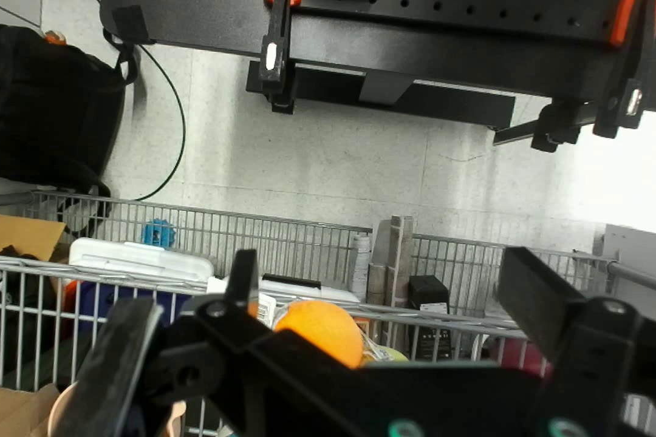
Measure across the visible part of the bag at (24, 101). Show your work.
Actual span: about 28.1 cm
Edges: (11, 179), (37, 34)
Apparent span = sqrt((37 - 11)^2 + (179 - 34)^2) = 147 px
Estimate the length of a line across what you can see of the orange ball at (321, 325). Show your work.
Actual span: about 7.1 cm
Edges: (287, 309), (362, 346)
Apparent span = sqrt((362 - 287)^2 + (346 - 309)^2) = 84 px
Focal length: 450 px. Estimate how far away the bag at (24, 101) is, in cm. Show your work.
Depth = focal length * actual span / apparent span = 450 * 28.1 / 147 = 86.0 cm
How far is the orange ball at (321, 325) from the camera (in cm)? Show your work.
Depth = focal length * actual span / apparent span = 450 * 7.1 / 84 = 38.0 cm
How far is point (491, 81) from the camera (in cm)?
36.2
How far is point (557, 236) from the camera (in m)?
1.10
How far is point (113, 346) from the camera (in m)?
0.10
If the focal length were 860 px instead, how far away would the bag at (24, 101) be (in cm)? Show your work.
Depth = focal length * actual span / apparent span = 860 * 28.1 / 147 = 164.4 cm
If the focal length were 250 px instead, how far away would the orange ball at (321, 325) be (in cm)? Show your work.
Depth = focal length * actual span / apparent span = 250 * 7.1 / 84 = 21.1 cm
